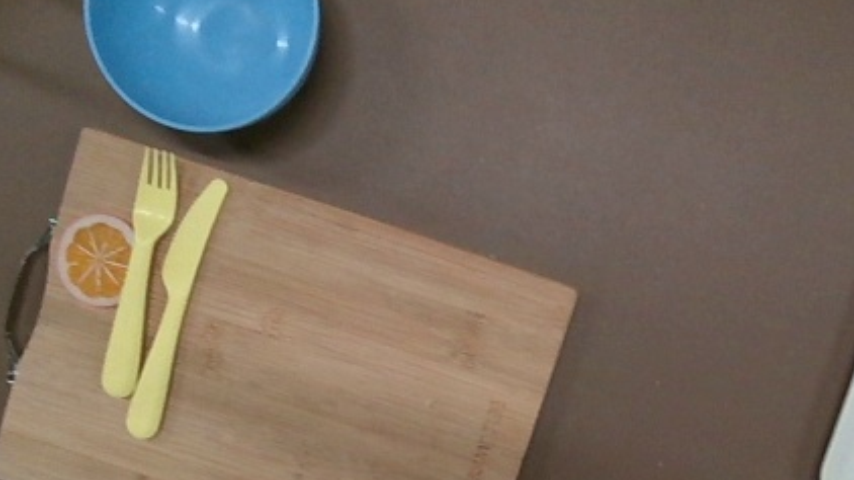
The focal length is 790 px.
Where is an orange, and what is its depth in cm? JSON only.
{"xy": [94, 250], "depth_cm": 49.3}
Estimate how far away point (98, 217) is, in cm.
49.2
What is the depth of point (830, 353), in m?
0.509
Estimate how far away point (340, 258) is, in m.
0.495
